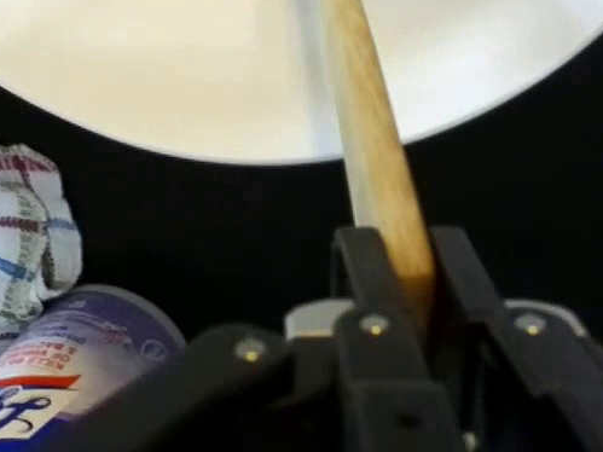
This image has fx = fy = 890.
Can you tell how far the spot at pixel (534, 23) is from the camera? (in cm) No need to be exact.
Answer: 26
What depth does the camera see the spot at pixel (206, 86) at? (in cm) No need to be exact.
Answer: 31
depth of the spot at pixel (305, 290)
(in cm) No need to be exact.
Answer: 50
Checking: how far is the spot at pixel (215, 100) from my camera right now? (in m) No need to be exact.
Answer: 0.31
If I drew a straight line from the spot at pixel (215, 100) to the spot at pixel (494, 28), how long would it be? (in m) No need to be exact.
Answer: 0.10
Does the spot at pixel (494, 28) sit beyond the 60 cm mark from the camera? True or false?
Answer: False
